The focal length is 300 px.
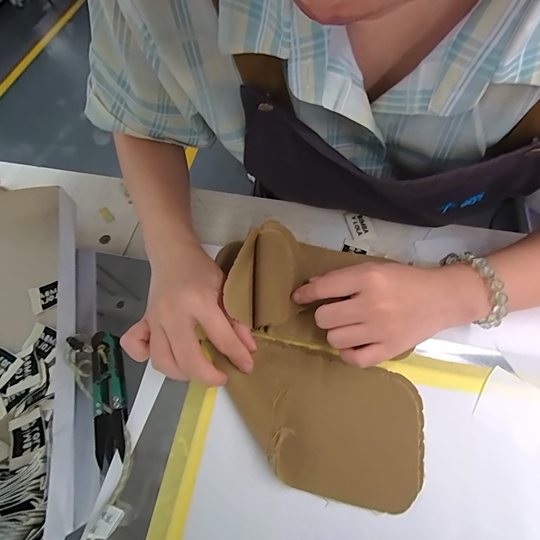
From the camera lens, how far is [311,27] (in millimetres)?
173

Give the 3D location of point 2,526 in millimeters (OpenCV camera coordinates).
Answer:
(-176, 169, 198)

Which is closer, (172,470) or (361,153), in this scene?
(172,470)

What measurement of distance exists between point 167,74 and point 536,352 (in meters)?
0.381

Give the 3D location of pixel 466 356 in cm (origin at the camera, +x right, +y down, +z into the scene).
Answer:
(17.0, 7.5, 26.0)

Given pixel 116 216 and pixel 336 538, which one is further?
pixel 116 216

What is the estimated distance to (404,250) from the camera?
1.081 ft

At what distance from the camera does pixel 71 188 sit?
1.240 feet

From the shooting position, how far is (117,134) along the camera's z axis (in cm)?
32.7

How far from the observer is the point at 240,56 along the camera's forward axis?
20.4 centimetres

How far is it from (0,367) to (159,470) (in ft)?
0.566

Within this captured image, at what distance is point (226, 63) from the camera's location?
0.229 meters

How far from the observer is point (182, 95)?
24.7 centimetres

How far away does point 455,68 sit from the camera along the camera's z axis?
0.170 metres

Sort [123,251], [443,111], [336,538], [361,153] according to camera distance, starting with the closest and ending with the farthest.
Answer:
[443,111] → [336,538] → [361,153] → [123,251]

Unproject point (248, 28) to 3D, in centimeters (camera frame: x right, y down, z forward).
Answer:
(-1.4, -15.2, 19.0)

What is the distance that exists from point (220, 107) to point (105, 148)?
1.773 meters

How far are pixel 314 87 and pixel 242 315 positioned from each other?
17.8cm

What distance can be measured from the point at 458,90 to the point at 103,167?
6.041ft

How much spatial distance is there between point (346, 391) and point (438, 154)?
7.95 inches

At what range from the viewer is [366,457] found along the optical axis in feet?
0.753

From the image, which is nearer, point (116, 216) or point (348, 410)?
point (348, 410)

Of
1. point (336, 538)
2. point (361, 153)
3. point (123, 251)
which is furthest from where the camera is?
point (123, 251)
